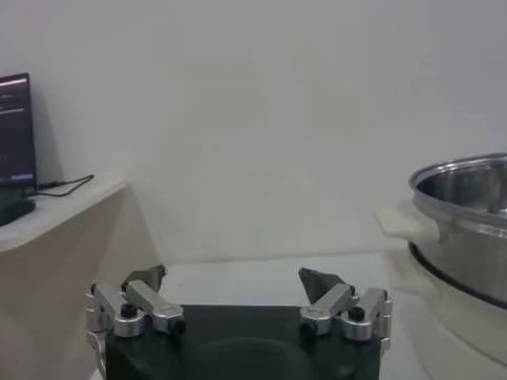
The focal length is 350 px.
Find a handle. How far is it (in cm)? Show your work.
Position in the image: (405, 225)
Edges: (376, 212), (439, 229)
Size in the image = sqrt((439 - 376)^2 + (229 - 212)^2) = 65 px
Physical size: about 6.7 cm
Depth = focal length * physical size / size in the image = 350 * 6.7 / 65 = 36.1 cm
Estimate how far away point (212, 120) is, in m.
0.701
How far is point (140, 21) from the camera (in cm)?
68.7
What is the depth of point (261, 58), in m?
0.659
